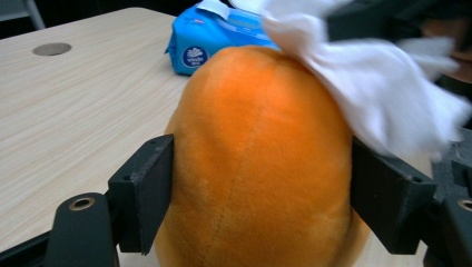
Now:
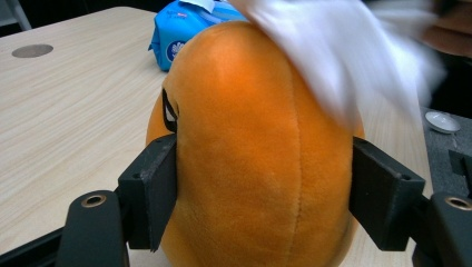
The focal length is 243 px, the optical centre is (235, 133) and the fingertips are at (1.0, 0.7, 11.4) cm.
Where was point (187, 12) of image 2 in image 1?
[204, 19]
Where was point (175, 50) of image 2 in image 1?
[190, 55]
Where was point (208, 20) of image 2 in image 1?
[225, 28]
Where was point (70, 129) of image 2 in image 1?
[90, 128]
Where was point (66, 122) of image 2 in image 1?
[85, 121]
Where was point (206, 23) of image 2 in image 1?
[222, 31]
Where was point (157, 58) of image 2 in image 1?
[173, 61]
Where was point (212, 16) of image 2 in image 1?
[227, 23]
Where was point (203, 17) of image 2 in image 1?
[219, 24]
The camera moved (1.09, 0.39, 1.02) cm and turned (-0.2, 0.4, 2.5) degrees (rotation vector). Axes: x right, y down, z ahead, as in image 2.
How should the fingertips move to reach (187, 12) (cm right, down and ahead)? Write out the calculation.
In image 1: (204, 19)
Lens distortion: small
Corrected for the turn = (204, 19) rotated by (0.2, -0.4, -2.5) degrees = (197, 19)
Parallax in x = 197 - 187 = 10 px
Pixels from centre = 197 - 235 = -38 px
Depth = (focal length * move right - pixels from centre * move ahead) / parallax = (243 * 1.09 - (-38) * 1.02) / 10 = (264.87 - (-38.76)) / 10 = 303.63 / 10 = 30.4 cm
Right of the camera ≈ -6.1 cm
Down from the camera ≈ -15.3 cm
From the fingertips = (right, down, depth) - fingertips = (-6.1, -15.3, 30.4) - (1.0, 0.7, 11.4) = (-7.1, -16.0, 19.0) cm
Would closing now pinch that exact spot? no
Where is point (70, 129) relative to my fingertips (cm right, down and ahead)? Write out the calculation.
In image 1: (90, 128)
Lens distortion: small
Corrected for the turn = (90, 128) rotated by (0.2, -0.4, -2.5) degrees = (88, 134)
Parallax in x = 88 - 70 = 18 px
Pixels from centre = 88 - 235 = -147 px
Depth = (focal length * move right - pixels from centre * move ahead) / parallax = (243 * 1.09 - (-147) * 1.02) / 18 = (264.87 - (-149.94)) / 18 = 414.81 / 18 = 23.0 cm
Right of the camera ≈ -15.8 cm
Down from the camera ≈ -0.4 cm
From the fingertips = (right, down, depth) - fingertips = (-15.8, -0.4, 23.0) - (1.0, 0.7, 11.4) = (-16.8, -1.1, 11.6) cm
Would closing now pinch that exact spot? no
